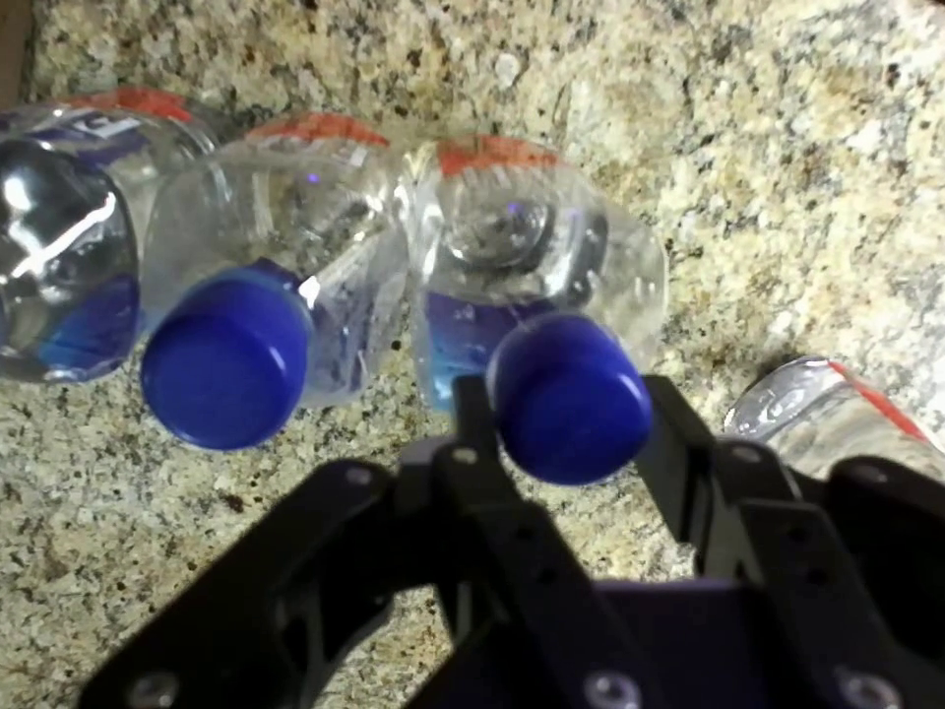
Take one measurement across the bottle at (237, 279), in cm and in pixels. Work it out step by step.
Physical size ≈ 6.5 cm
Edge pixels: (144, 276), (403, 286)
Apparent size = √((403 - 144)² + (286 - 276)²) = 259 px
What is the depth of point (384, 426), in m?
0.35
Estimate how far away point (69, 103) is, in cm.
21.3
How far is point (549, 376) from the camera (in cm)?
13.6
